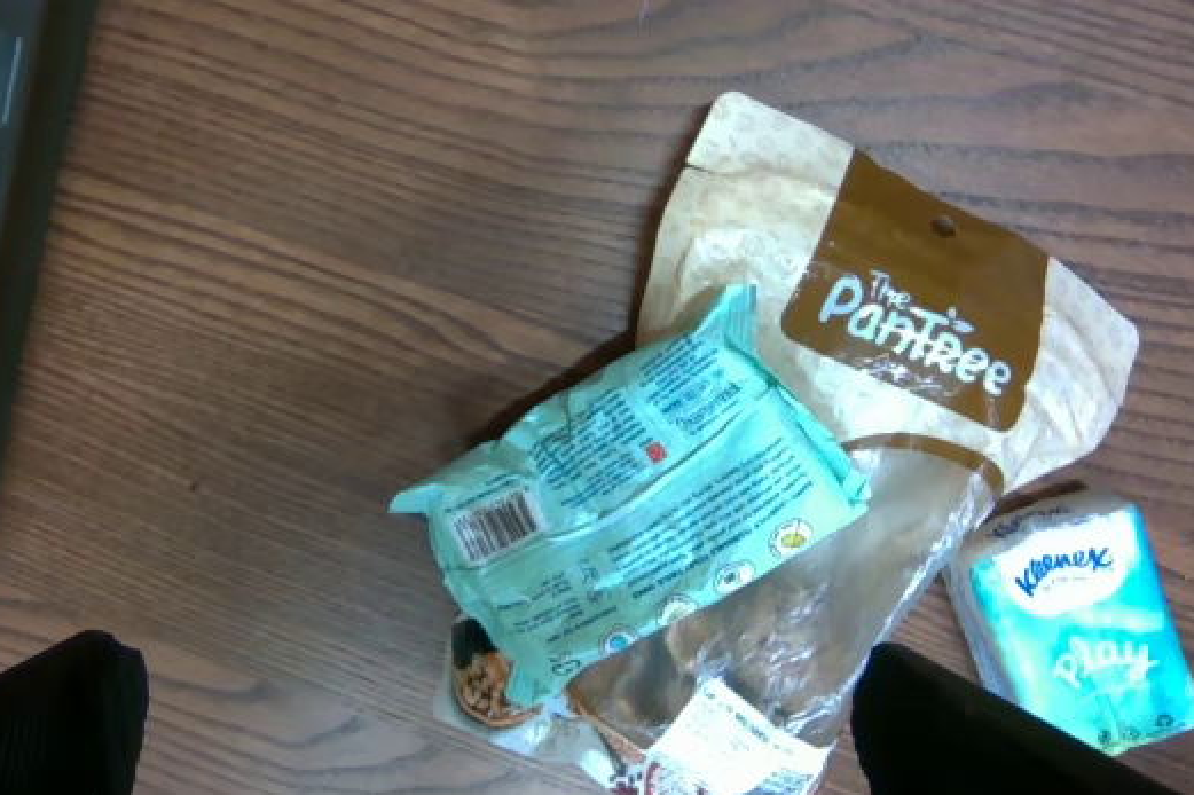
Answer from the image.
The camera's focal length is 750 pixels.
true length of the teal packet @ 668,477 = 11.4 cm
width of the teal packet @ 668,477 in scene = 7.3 cm
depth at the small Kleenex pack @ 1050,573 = 22.1 cm
